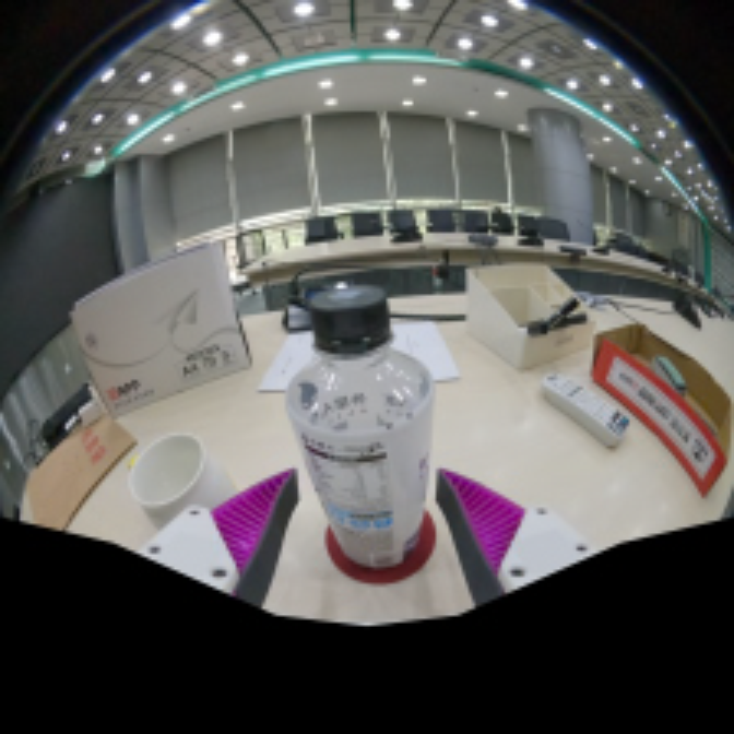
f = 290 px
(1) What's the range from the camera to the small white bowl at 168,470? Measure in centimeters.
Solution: 20.4cm
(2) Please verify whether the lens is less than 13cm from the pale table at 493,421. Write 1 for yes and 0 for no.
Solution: 0
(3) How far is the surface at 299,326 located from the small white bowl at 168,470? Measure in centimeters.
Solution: 43.4cm
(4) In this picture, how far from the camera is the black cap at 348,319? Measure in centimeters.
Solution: 9.8cm
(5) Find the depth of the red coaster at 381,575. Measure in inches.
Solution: 6.8in
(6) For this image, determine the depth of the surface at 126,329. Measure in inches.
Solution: 13.1in
